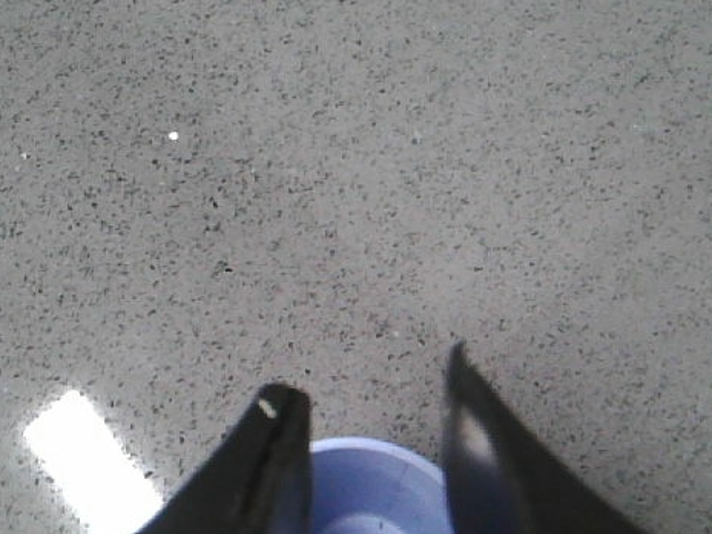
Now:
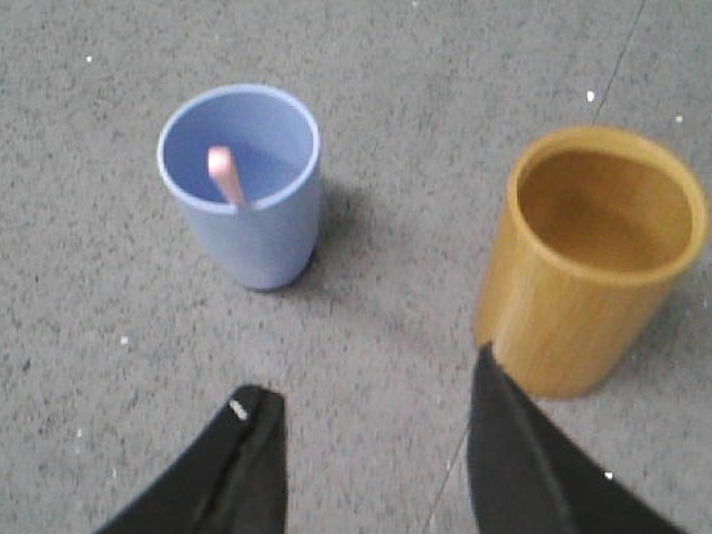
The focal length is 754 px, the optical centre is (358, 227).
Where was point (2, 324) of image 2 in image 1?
out of view
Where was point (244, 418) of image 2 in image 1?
on the gripper
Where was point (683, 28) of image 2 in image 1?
out of view
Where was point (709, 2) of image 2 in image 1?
out of view
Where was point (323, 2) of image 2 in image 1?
[596, 129]
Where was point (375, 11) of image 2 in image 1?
[674, 175]
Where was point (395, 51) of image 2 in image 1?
[684, 265]
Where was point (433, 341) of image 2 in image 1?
out of view
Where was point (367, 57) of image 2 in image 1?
[635, 261]
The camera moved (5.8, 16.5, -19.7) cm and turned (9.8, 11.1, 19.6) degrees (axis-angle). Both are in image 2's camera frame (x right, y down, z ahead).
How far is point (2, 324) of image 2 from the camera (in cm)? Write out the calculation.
Same point in image 1: out of view, so can't triangulate
Depth by eye ≈ 43.4 cm
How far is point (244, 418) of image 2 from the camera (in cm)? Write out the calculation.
Same point in image 1: it moves with the camera, so can't triangulate
Depth by eye ≈ 9.9 cm
